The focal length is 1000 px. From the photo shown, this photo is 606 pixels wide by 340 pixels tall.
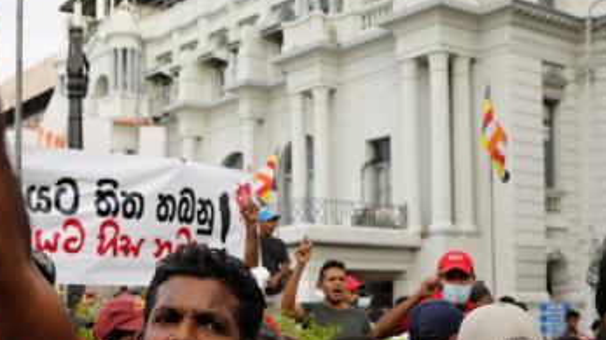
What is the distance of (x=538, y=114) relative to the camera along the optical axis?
26.9m

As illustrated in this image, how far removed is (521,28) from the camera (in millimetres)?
26738

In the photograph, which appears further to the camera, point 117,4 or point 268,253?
point 117,4

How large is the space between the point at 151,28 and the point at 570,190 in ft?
66.9

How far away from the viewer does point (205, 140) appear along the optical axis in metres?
36.9

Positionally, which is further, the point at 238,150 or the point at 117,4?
the point at 117,4

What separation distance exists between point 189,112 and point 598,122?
589 inches

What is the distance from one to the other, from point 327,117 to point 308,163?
2.05 meters

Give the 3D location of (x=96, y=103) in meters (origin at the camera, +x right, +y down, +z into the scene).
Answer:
(-8.52, -2.77, 40.92)

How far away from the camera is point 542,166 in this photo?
88.2ft

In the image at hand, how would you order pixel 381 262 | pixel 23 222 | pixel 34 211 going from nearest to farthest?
pixel 23 222
pixel 34 211
pixel 381 262

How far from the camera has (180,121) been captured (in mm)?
37200

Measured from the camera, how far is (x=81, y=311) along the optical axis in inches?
397

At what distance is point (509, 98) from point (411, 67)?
2.67 metres

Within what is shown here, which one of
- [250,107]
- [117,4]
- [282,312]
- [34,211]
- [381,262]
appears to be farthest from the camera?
[117,4]

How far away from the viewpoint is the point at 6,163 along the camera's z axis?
1915mm

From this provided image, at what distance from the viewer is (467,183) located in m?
26.7

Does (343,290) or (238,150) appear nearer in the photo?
(343,290)

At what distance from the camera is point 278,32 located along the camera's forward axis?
113ft

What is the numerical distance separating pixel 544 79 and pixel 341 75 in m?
5.80

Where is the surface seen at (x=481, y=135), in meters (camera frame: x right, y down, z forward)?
(4.50, -0.86, 26.50)

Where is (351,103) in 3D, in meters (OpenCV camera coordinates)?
(1.38, -1.91, 29.73)

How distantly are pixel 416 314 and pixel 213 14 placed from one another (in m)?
33.7
